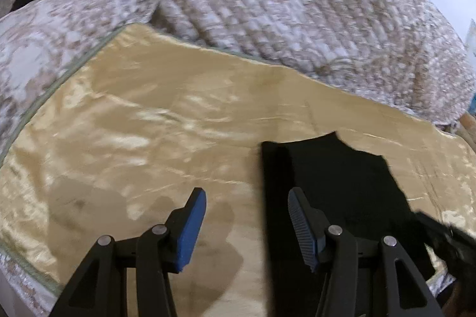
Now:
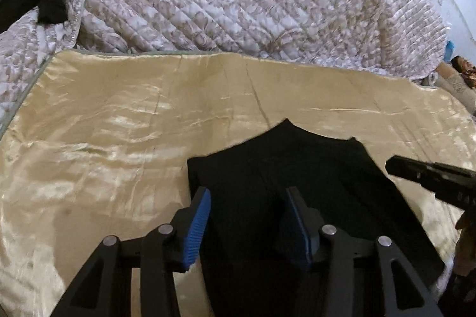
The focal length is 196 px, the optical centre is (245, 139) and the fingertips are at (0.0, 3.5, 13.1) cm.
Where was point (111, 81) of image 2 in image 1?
[184, 63]
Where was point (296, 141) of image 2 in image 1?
[339, 149]
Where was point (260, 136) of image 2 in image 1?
[313, 140]
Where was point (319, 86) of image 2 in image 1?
[357, 112]
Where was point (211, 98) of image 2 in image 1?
[274, 102]
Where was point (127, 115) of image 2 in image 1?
[203, 97]
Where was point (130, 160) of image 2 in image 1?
[205, 134]
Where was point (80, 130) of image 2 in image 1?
[159, 98]
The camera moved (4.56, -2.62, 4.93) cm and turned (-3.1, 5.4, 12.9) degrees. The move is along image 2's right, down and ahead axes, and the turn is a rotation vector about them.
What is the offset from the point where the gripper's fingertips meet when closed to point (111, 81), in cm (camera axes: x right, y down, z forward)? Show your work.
In image 1: (184, 63)
Lens distortion: too large to triangulate
Depth by eye ≈ 23.9 cm
Right of the camera ≈ -20.6 cm
Down from the camera ≈ -9.0 cm
From the fingertips = (right, down, depth) - fingertips = (-20.6, -9.0, 23.9) - (0.0, 3.5, 13.1) = (-20.6, -12.5, 10.8) cm
Between the fingers? no
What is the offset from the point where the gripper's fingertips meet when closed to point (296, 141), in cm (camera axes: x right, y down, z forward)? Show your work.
In image 1: (339, 149)
Lens distortion: small
Corrected for the turn = (339, 149) rotated by (3.1, -5.4, -12.9) degrees = (316, 120)
Disparity in y = 120 - 141 = -21 px
Pixels from centre = 120 - 139 = -19 px
Depth = (focal length · move down - pixels from centre · move ahead) / disparity = (196 · (-2.62) - (-19) · 4.93) / (-21) = (-513.52 - (-93.67)) / (-21) = -419.85 / (-21) = 20.0 cm
Right of the camera = (x - centre x) · depth / focal length = (296 - 245) · 20.0 / 196 = 5.2 cm
Down from the camera = (y - centre y) · depth / focal length = (141 - 139) · 20.0 / 196 = 0.2 cm
From the fingertips = (right, down, depth) - fingertips = (5.2, 0.2, 20.0) - (0.0, 3.5, 13.1) = (5.2, -3.3, 6.9) cm
Between the fingers? no
